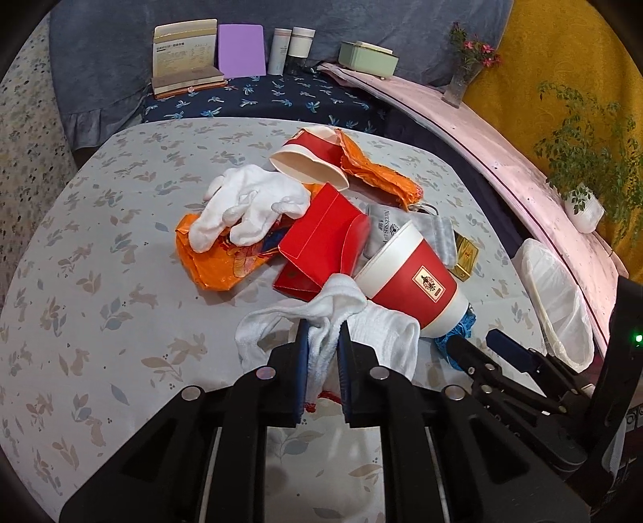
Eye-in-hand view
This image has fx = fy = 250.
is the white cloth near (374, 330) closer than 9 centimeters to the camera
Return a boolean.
False

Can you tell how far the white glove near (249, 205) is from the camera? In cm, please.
17.3

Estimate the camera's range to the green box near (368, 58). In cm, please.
63.0

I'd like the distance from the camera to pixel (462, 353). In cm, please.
14.3

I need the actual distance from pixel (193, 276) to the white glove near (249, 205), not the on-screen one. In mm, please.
65

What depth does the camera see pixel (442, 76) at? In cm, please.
88.2

